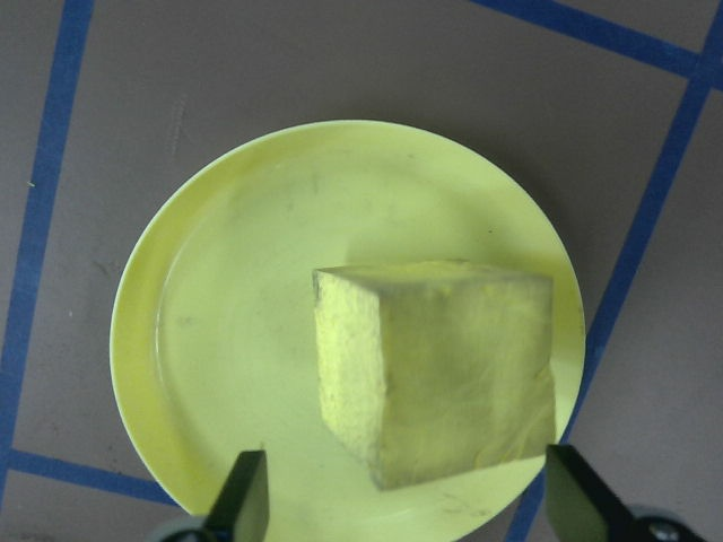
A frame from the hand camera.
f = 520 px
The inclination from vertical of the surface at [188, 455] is 54 deg.
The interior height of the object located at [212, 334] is 0.015 m.
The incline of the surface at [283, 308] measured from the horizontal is 1 deg.
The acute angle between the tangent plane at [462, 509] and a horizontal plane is 33 deg.
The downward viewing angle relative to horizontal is 77 deg.
